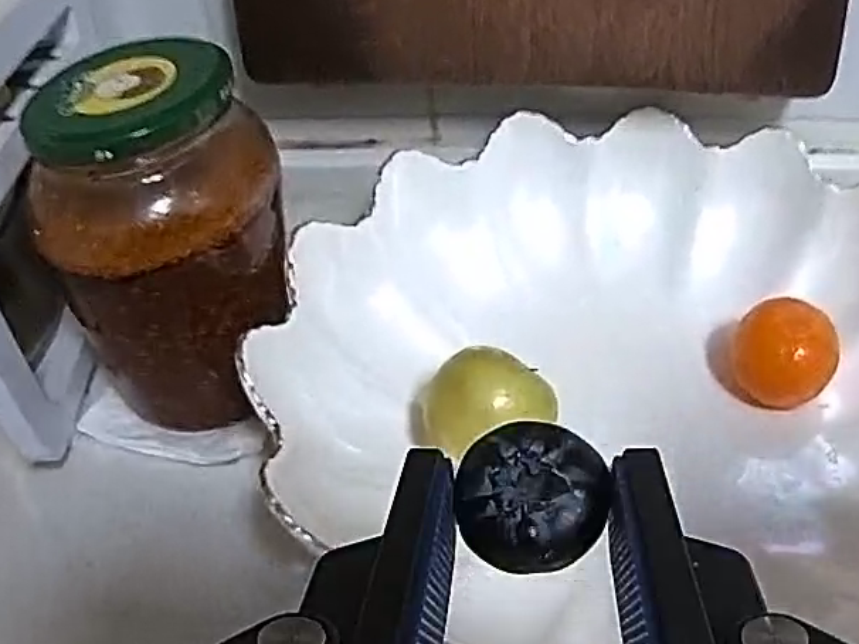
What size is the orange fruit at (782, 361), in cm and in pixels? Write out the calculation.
Real size: about 4.3 cm
Endpoints: (773, 407), (795, 299)
Size in the image = sqrt((795 - 773)^2 + (407 - 299)^2) = 110 px
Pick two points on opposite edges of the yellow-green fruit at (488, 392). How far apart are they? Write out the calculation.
Real size: about 4.4 cm
Endpoints: (420, 421), (536, 373)
Size in the image = sqrt((536 - 420)^2 + (421 - 373)^2) = 126 px
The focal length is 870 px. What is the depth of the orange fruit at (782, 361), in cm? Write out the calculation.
Depth = focal length * real size / size in the image = 870 * 4.3 / 110 = 34.0 cm
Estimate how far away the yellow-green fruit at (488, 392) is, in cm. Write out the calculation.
Depth = focal length * real size / size in the image = 870 * 4.4 / 126 = 30.4 cm
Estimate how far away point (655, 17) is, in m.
0.352
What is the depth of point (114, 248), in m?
0.275
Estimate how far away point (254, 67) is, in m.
0.374
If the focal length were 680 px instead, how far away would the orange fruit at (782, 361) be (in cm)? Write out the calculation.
Depth = focal length * real size / size in the image = 680 * 4.3 / 110 = 26.6 cm
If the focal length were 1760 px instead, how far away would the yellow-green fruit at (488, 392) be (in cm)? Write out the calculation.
Depth = focal length * real size / size in the image = 1760 * 4.4 / 126 = 61.5 cm
